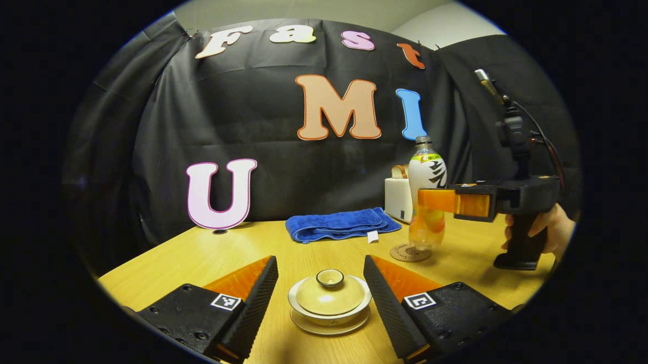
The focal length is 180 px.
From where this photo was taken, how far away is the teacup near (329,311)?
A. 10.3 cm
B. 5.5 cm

A.

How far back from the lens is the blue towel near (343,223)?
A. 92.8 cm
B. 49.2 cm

B.

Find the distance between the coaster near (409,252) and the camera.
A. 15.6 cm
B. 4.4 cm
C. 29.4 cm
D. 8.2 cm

C.

